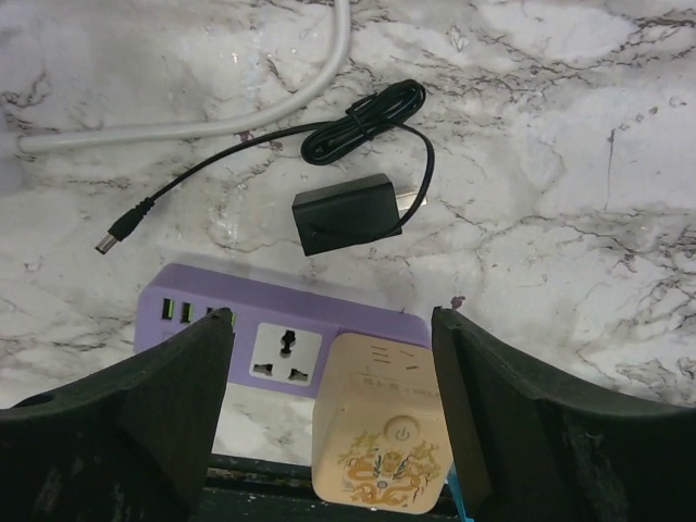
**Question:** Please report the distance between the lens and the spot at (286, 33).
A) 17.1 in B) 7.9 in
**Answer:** B

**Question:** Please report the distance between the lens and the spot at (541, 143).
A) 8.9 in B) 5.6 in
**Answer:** A

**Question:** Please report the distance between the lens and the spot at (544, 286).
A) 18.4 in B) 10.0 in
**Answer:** B

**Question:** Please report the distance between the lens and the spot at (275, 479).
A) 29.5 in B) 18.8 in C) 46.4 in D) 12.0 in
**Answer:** D

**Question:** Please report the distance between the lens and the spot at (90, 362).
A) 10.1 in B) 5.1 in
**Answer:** A

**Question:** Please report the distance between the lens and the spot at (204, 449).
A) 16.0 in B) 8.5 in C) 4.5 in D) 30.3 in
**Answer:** C

